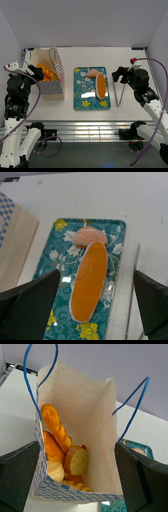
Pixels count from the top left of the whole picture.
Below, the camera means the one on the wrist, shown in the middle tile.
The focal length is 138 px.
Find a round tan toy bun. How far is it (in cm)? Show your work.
Pixel: (90, 236)
Edge pixels: (72, 238), (105, 234)
Size in the image = √((105 − 72)² + (238 − 234)²) = 33 px
Actual size ≈ 10.2 cm
Depth = focal length × actual size ÷ size in the image = 138 × 10.2 ÷ 33 = 42.7 cm
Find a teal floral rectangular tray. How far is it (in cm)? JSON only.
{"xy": [117, 229], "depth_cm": 43.4}
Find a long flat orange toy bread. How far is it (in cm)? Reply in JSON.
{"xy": [89, 280], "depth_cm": 34.2}
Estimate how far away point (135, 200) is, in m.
0.46
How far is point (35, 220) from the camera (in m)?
0.54
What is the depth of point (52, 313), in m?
0.39
